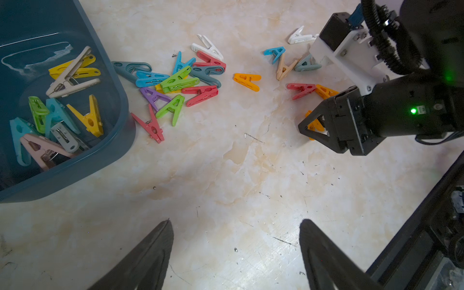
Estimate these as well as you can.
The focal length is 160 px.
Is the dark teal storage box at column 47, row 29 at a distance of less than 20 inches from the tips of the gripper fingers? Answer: Yes.
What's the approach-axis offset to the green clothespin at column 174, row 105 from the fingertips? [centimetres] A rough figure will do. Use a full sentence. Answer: Depth-wise, along the approach, the green clothespin at column 174, row 105 lies in front of the fingers by 18 centimetres.
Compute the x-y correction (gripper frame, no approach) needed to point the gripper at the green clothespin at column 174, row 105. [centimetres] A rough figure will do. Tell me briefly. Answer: It's 9 centimetres left and 2 centimetres up.
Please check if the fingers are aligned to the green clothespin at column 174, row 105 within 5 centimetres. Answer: No.
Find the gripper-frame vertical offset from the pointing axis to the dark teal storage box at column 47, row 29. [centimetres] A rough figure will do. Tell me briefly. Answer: It's 12 centimetres up.
